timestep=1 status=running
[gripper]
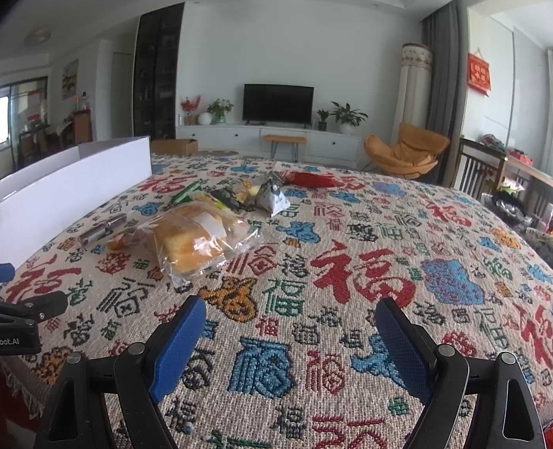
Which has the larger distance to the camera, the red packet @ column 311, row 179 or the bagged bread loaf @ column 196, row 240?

red packet

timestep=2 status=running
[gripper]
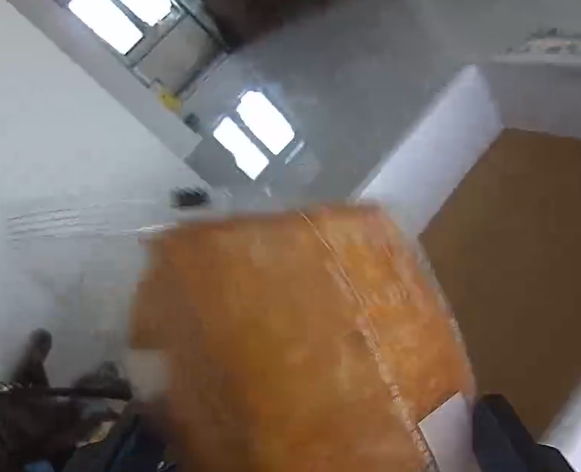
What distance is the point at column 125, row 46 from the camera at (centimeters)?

400.3

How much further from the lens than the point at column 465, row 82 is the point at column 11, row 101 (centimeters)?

111.2

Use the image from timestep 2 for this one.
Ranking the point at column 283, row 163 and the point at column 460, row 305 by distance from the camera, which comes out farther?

point at column 283, row 163

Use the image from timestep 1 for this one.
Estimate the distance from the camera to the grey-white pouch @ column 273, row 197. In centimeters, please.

36.1

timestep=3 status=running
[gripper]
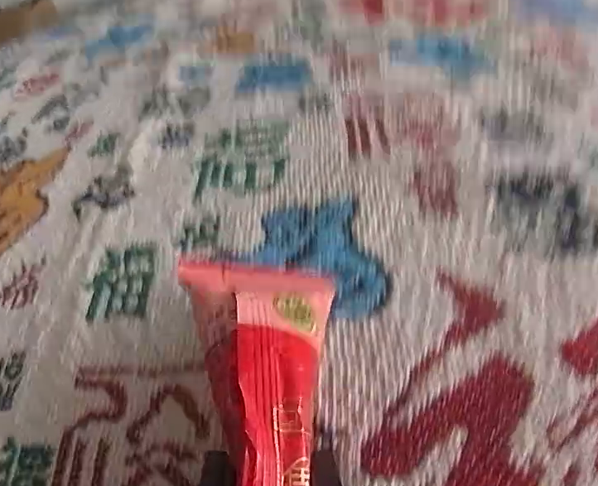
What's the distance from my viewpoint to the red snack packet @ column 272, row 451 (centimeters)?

9.1

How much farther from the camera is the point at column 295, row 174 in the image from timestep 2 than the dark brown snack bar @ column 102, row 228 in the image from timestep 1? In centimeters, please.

182.8

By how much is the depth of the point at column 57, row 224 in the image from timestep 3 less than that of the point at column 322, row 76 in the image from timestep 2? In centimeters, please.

249.4

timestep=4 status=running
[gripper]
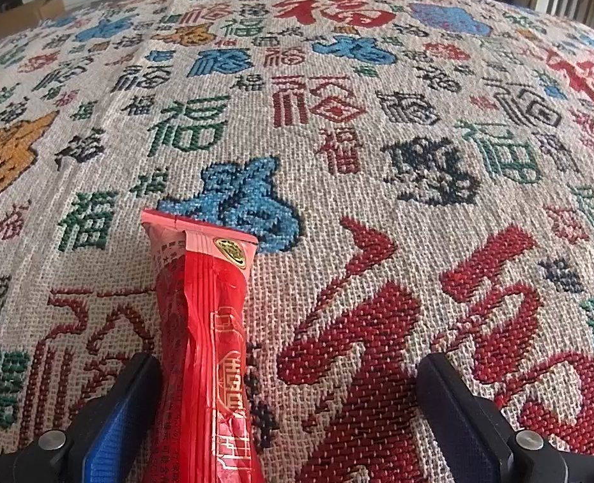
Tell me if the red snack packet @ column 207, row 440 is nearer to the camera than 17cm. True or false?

true

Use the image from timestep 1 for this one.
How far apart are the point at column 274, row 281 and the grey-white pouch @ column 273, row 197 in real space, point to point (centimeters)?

15.9

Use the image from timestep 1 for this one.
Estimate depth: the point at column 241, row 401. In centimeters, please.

12.5

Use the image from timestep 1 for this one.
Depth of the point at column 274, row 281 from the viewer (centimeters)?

23.4

